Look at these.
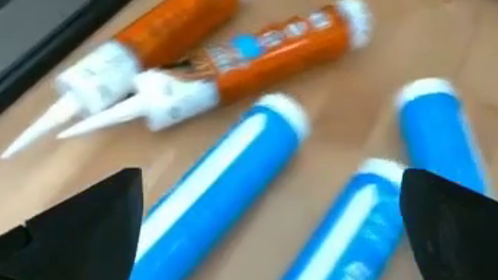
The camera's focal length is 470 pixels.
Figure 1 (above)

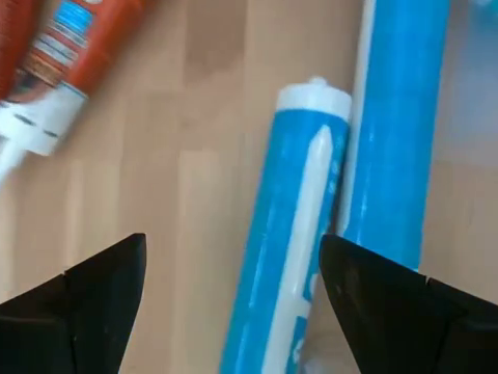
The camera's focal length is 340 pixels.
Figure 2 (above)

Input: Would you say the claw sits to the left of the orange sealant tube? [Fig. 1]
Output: no
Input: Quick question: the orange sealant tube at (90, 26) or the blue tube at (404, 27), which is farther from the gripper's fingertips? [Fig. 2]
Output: the orange sealant tube
